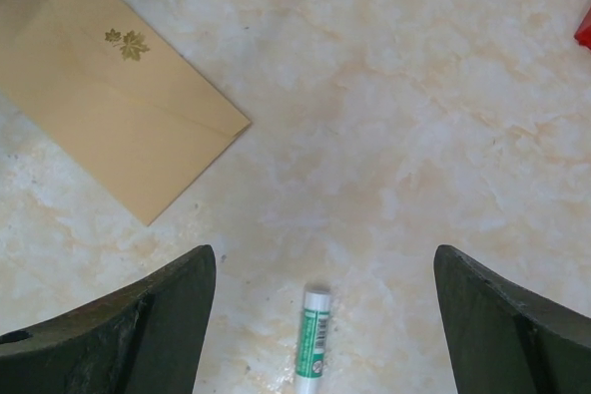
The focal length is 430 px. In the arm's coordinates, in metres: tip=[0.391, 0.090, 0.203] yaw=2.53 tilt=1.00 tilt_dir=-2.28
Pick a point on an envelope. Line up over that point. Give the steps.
Envelope: pixel (41, 26)
Where the gripper would land: (291, 253)
Offset right in the image: about -0.190 m
Offset up in the image: about 0.167 m
Image right, in the arm's axes = (cos(yaw), sin(yaw)) = (cos(2.53), sin(2.53)) = (-0.819, 0.574)
Image up, in the arm's axes = (-sin(yaw), cos(yaw)) = (-0.574, -0.819)
Move = offset right * image right + offset up * image up = -0.190 * (-0.819, 0.574) + 0.167 * (-0.574, -0.819) = (0.060, -0.246) m
New position = tip + move = (0.391, 0.090) + (0.060, -0.246) = (0.451, -0.156) m
Distance to move = sqrt(0.060^2 + (-0.246)^2) = 0.253 m
Lined up before the move (within 0.02 m)? 0.253 >= 0.02, so no
